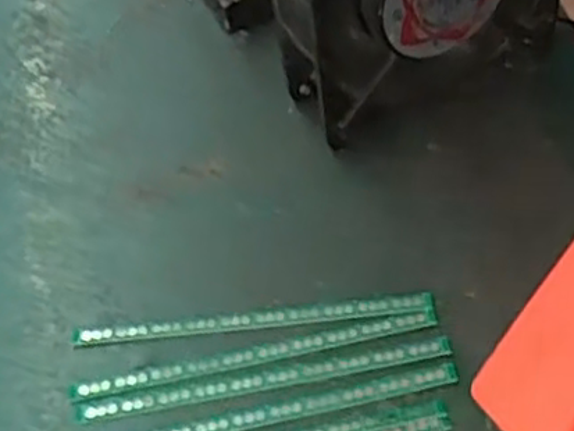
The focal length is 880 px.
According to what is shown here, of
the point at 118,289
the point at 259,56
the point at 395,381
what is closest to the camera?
the point at 395,381

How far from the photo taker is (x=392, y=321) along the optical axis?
32.5 cm

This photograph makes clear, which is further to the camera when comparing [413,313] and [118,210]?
[118,210]

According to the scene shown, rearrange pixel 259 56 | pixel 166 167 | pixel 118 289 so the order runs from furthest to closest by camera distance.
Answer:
pixel 259 56, pixel 166 167, pixel 118 289

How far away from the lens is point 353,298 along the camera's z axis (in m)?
0.334

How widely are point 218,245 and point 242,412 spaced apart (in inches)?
3.10

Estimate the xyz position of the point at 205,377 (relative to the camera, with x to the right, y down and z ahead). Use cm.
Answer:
(-2.9, 5.9, 32.1)

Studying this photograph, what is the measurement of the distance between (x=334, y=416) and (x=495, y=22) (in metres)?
0.189

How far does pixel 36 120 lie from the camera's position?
16.38 inches

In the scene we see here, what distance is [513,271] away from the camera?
33.5 cm

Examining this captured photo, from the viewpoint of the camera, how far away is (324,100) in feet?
1.212

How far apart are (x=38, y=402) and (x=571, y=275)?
21.3cm

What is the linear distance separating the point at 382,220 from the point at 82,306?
0.410 ft

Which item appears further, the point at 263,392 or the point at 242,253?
the point at 242,253

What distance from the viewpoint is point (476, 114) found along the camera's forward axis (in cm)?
39.4

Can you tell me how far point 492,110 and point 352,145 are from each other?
2.64 inches

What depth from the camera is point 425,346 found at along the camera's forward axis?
31.7 cm

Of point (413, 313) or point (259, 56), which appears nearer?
point (413, 313)

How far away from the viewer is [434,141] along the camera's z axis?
0.384 metres

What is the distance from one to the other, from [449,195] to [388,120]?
0.171 ft

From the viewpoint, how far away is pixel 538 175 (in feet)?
1.186

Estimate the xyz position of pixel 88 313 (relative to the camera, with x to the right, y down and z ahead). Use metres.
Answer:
(-0.076, 0.038, 0.347)

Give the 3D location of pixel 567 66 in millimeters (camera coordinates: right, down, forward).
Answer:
(131, -70, 403)
